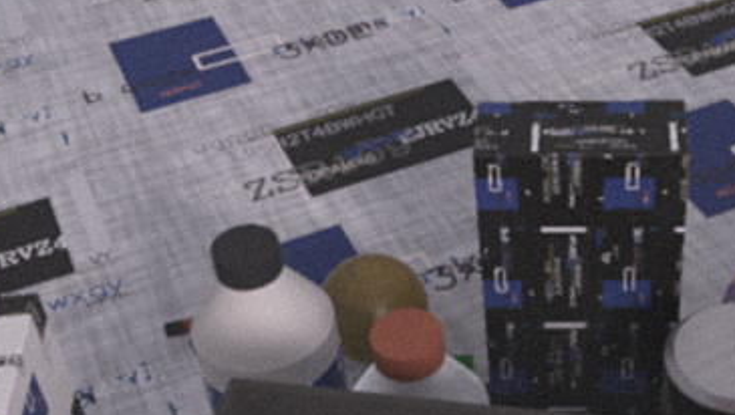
What depth would a depth sensor at the camera report for the box at [580, 250]?
a: 36.2 centimeters b: 58.8 centimeters c: 95.6 centimeters
b

How far would I have to move to get from the spot at [405, 343] to the ball at [369, 299] in a straight line?
a: 11.2 centimeters b: 16.1 centimeters
b

I want to know how far the box at [580, 250] is from the spot at [343, 329].
a: 35.3 centimeters b: 15.7 centimeters c: 23.5 centimeters d: 53.0 centimeters
b

how far away is the ball at [369, 299] from the camera in this shot
a: 68.6 centimeters b: 47.6 centimeters
a

I want to know how far the spot at [343, 329] is from the camera.
a: 126.8 centimeters b: 69.1 centimeters
b

Range to the spot at [611, 303]?
a: 38.6 centimeters b: 24.6 centimeters c: 60.6 centimeters
c

what is distance of the spot at [635, 268] to the camera
a: 25.1 centimeters b: 59.1 centimeters c: 38.5 centimeters
b

ok so the spot at [65, 347] and the spot at [405, 343], which one is further away from the camera in this shot
a: the spot at [65, 347] b: the spot at [405, 343]
a

